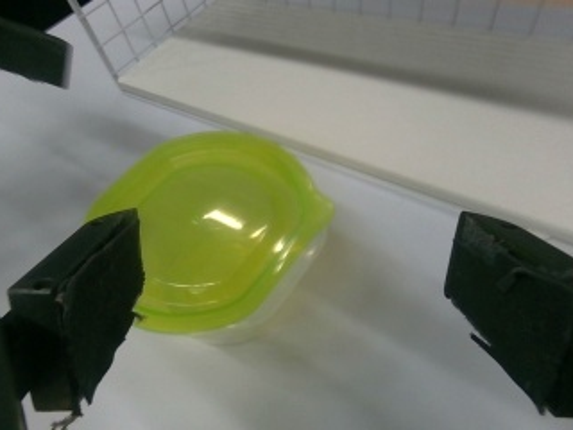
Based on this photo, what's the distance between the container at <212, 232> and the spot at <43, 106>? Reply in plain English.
Approximately 0.298 m.
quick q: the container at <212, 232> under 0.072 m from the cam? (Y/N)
N
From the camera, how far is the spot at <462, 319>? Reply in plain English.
Close to 0.189 m.
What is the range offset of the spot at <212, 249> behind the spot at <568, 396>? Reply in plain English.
0.091 m more distance.
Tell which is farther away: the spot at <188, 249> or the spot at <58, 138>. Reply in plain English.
The spot at <58, 138>, I'd say.
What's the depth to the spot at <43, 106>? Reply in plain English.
Estimated at 0.356 m.
